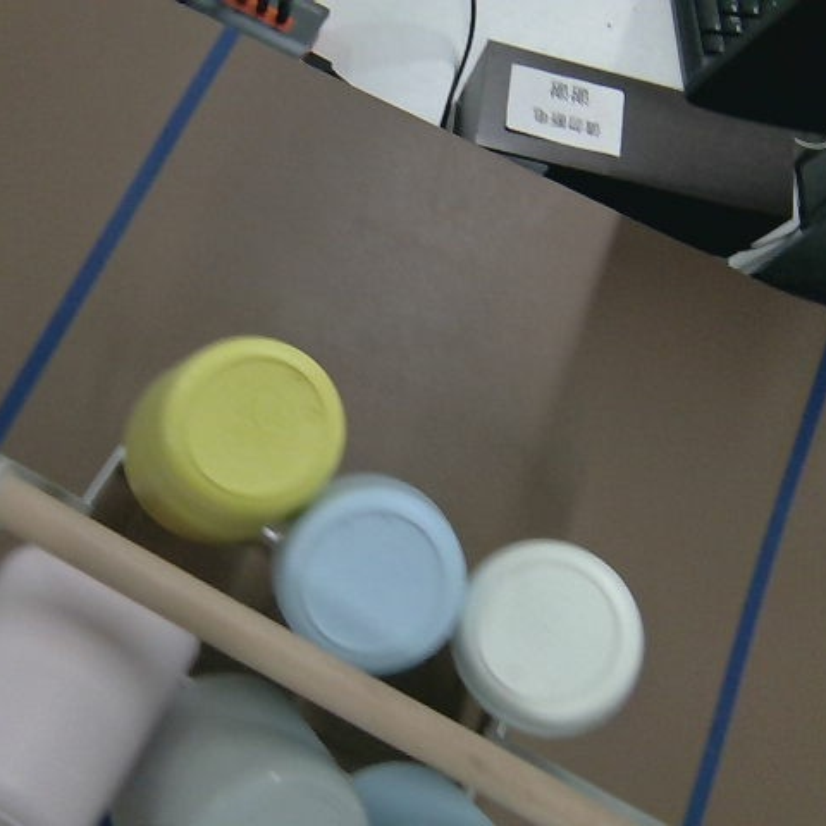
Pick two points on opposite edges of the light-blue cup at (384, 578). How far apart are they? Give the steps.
True size: about 5.8 cm
Endpoints: (294, 522), (455, 622)
Size in pixels = sqrt((455 - 294)^2 + (622 - 522)^2) = 190 px
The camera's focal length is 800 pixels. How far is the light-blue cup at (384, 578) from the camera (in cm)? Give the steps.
Depth = focal length * true size / size in pixels = 800 * 5.8 / 190 = 24.4 cm
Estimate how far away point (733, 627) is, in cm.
43.1
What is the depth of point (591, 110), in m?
0.525
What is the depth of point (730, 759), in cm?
41.5
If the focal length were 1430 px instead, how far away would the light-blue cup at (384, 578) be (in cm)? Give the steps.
Depth = focal length * true size / size in pixels = 1430 * 5.8 / 190 = 43.7 cm
